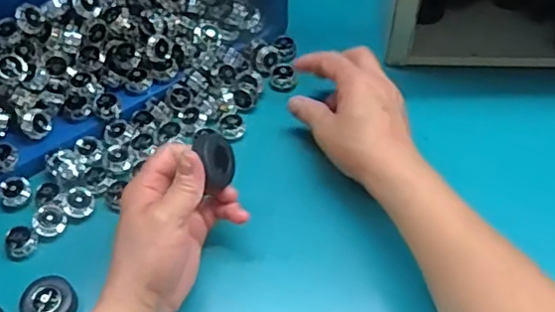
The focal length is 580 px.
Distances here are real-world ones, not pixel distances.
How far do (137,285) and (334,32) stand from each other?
1.251 ft

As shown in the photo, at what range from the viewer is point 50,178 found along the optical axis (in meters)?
0.47

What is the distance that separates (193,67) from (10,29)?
0.16 meters

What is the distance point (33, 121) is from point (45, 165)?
3.8 centimetres

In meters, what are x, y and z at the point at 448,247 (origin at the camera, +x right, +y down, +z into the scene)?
(0.101, 0.055, 0.354)

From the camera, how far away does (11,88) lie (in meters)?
0.47

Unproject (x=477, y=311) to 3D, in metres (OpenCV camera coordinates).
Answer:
(0.109, 0.085, 0.327)

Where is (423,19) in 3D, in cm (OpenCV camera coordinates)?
(14.7, -13.8, 59.4)

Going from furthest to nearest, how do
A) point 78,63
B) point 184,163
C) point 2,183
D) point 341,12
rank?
point 341,12
point 78,63
point 2,183
point 184,163

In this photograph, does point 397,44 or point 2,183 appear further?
point 397,44

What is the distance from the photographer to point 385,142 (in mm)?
415

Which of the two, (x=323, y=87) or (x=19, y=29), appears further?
(x=323, y=87)

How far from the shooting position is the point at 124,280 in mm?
360

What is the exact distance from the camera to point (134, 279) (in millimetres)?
359

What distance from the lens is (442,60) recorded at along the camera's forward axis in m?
0.56

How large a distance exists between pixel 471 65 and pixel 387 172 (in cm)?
22.0

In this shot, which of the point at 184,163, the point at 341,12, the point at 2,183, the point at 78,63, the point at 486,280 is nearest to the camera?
the point at 486,280

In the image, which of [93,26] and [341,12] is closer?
[93,26]

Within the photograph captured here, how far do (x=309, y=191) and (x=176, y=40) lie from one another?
0.19 meters

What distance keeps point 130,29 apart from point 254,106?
0.14 metres

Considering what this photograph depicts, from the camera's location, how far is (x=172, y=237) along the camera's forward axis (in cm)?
36.4

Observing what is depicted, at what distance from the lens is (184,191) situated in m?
0.39

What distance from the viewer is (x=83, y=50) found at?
0.50 m
